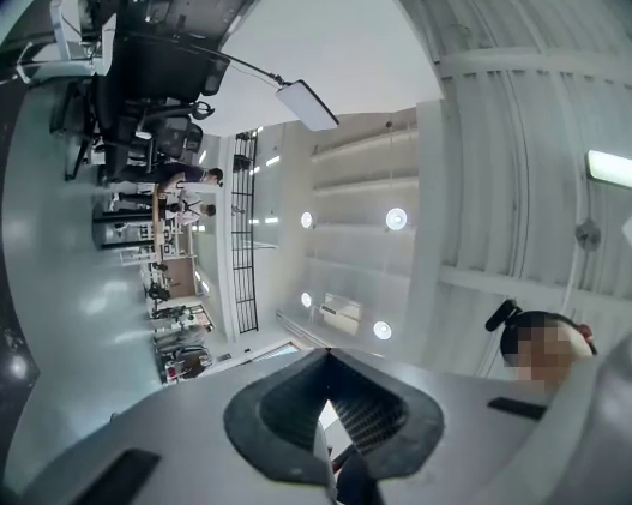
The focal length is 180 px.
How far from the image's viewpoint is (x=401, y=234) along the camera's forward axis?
195.65 inches

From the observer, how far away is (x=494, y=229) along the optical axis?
3.641ft

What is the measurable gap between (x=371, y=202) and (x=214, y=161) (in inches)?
219.54

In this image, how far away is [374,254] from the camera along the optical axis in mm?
5634

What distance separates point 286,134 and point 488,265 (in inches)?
313.96

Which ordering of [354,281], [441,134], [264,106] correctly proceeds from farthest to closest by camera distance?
[354,281] → [264,106] → [441,134]

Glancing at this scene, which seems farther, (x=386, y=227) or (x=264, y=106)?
(x=386, y=227)

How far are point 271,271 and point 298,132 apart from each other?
234.93 inches

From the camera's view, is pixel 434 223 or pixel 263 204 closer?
pixel 434 223

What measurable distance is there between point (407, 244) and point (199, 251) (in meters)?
8.571

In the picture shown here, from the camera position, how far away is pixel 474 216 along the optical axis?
1.227 m

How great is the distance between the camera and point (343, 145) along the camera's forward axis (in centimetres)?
622.8

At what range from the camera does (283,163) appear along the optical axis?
6.897 metres

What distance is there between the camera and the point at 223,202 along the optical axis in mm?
5775

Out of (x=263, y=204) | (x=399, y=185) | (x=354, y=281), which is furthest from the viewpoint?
(x=263, y=204)

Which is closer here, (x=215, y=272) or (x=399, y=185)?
(x=399, y=185)

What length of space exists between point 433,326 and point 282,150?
763.6cm

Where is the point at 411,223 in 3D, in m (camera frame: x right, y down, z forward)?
(2.766, -0.857, 4.816)

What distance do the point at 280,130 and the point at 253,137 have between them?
118.1 cm

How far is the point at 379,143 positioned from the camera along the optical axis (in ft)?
17.407

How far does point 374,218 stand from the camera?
18.707 feet

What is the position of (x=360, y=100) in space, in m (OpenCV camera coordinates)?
(0.669, -2.446, 2.368)

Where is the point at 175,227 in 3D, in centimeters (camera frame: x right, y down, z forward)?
(-516.4, -96.2, 579.2)
